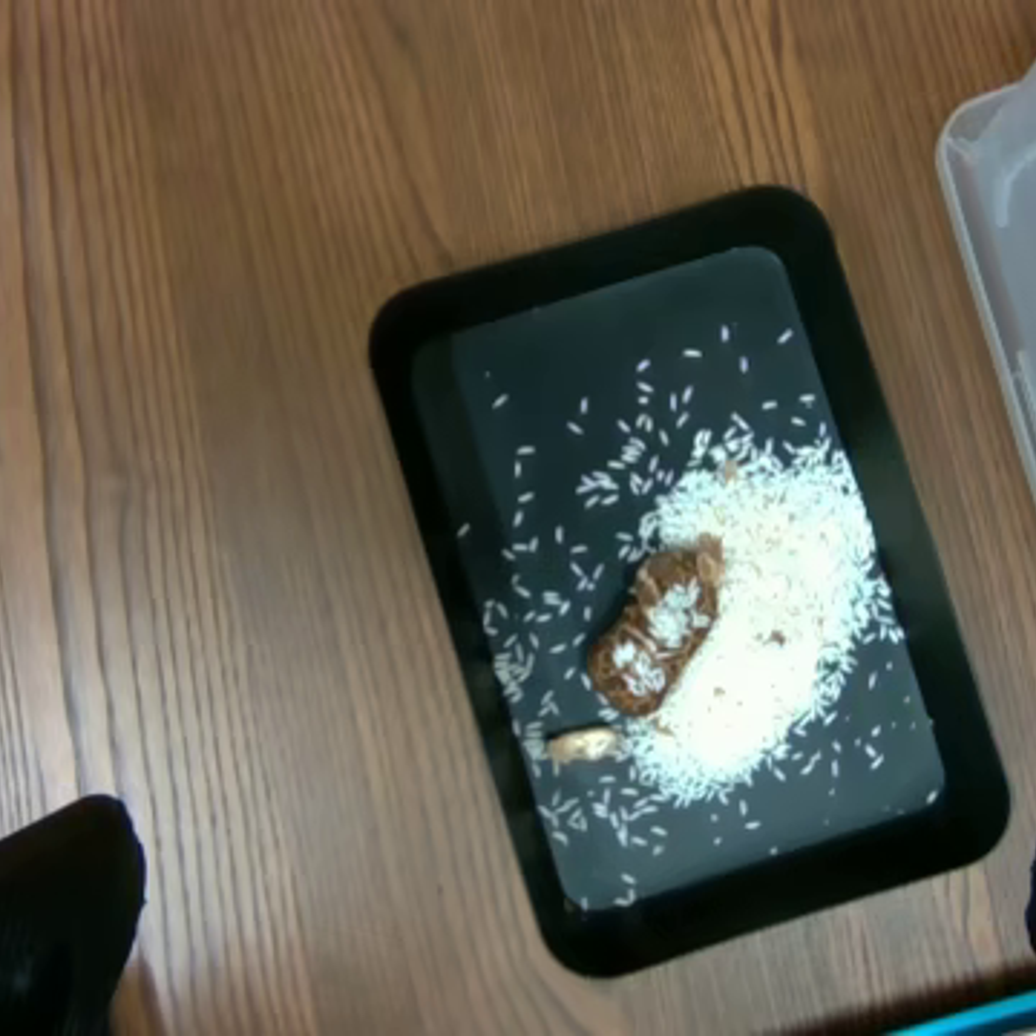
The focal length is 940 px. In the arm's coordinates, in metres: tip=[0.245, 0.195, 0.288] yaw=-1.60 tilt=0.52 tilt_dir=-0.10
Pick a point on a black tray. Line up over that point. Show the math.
Black tray: pixel (525, 335)
Where the gripper would land: (556, 649)
Error right in the image ≈ -0.015 m
Error up in the image ≈ 0.132 m
Image right, in the arm's axes = (cos(yaw), sin(yaw)) = (cos(-1.60), sin(-1.60)) = (-0.029, -1.000)
Image up, in the arm's axes = (-sin(yaw), cos(yaw)) = (1.000, -0.029)
Move = error right × image right + error up × image up = -0.015 × (-0.029, -1.000) + 0.132 × (1.000, -0.029) = (0.132, 0.011) m
Goal = tip + move = (0.245, 0.195) + (0.132, 0.011) = (0.377, 0.206) m
Length of the move = √(0.132² + 0.011²) = 0.132 m
Lined up before the move (within 0.02 m)? 0.132 ≥ 0.02, so no
